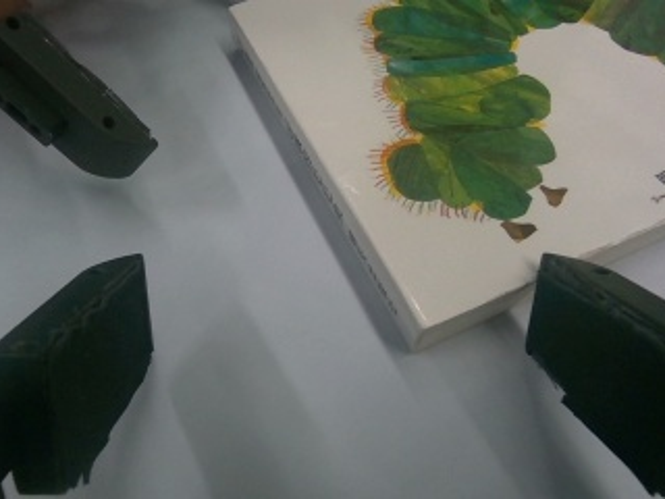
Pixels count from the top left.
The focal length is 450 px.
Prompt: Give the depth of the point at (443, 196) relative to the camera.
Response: 10 cm

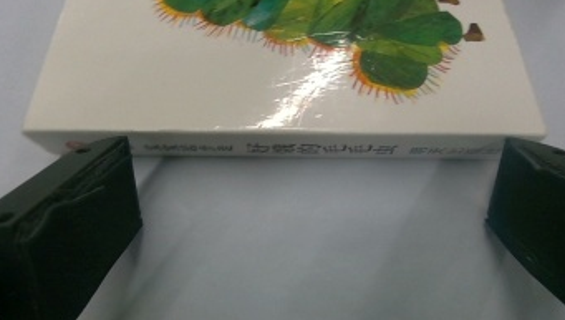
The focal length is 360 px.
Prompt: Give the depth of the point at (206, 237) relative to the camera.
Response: 10 cm

